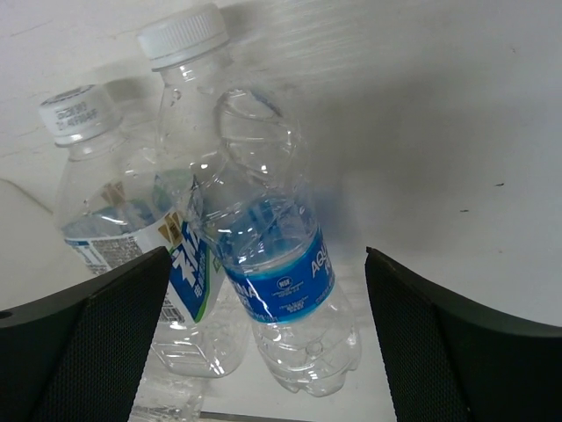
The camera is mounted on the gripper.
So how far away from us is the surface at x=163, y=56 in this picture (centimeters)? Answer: 13.0 centimeters
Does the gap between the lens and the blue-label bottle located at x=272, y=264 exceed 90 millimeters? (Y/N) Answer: Y
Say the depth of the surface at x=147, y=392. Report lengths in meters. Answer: 0.389 meters
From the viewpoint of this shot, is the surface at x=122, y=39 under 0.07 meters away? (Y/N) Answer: N
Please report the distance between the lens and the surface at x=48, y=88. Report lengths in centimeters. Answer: 18.7 centimeters
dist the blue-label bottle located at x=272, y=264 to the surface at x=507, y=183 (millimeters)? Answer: 127 millimeters
